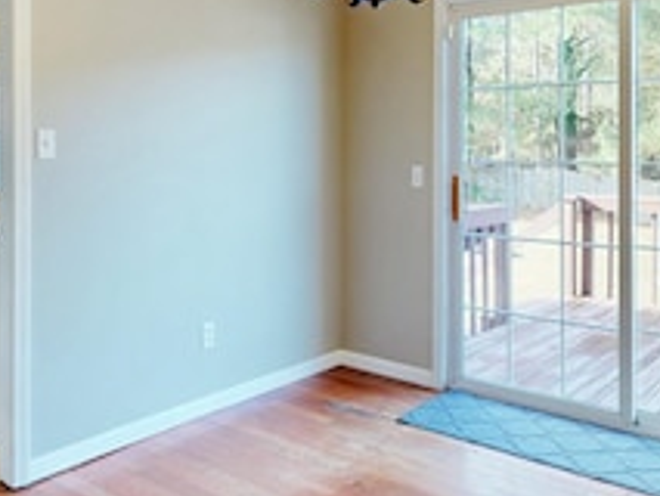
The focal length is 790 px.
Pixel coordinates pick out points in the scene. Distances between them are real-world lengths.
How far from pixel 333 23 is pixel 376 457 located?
2.36 meters

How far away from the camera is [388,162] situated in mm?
4375

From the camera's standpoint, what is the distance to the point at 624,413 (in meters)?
3.70

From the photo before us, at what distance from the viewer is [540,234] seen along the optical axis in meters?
3.92

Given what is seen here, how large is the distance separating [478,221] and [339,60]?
123 centimetres

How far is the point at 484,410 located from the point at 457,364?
1.22 ft

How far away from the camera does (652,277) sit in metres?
3.55

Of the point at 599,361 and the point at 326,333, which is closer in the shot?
the point at 599,361

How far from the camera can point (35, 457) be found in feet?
10.8

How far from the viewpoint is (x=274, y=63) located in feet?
13.5

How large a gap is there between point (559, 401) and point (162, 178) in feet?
7.18

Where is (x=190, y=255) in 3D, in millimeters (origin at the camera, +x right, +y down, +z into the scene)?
(-664, 17, 3845)

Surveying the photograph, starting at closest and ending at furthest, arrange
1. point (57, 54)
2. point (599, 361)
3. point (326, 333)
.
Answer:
point (57, 54)
point (599, 361)
point (326, 333)

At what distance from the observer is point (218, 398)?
405 centimetres

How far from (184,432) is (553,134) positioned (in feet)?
7.35

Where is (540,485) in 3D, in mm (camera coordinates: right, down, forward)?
(831, 905, 3194)

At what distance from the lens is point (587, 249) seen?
12.3ft

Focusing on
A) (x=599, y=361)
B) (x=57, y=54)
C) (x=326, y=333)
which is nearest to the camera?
(x=57, y=54)

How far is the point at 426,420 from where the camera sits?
12.7 ft

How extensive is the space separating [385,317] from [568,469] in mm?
1458

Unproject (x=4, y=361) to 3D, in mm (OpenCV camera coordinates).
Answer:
(-1279, 426, 3233)

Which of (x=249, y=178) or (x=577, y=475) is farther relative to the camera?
(x=249, y=178)

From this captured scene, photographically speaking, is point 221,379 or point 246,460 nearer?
point 246,460
